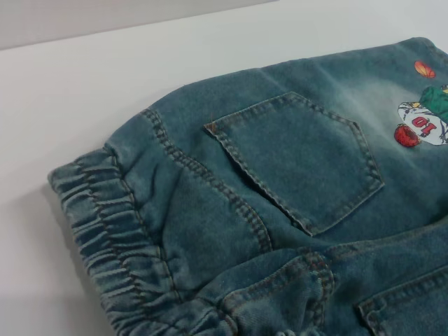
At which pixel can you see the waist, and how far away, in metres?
[106, 231], 0.285 metres

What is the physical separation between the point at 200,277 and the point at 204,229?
0.105 ft

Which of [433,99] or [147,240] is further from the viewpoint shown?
[433,99]

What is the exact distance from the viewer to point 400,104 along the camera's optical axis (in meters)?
0.49

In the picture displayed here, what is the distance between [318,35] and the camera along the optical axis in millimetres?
534

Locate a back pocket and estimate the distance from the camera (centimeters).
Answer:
(301, 161), 38.7 centimeters

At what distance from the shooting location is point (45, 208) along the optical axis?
301 mm

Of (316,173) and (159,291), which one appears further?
(316,173)

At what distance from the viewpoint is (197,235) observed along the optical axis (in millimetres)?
293

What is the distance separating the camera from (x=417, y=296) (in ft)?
1.07

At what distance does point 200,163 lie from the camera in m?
0.34

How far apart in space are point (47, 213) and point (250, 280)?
0.15 meters

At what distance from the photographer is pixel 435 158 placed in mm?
448

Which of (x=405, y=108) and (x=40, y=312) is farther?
(x=405, y=108)

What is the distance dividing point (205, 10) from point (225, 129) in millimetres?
180

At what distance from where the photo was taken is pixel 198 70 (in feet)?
1.41

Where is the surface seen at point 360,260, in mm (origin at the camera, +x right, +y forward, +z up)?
(103, 313, -67)

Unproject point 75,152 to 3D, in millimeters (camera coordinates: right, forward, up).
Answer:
(-112, 332, 14)

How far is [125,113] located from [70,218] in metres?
0.12
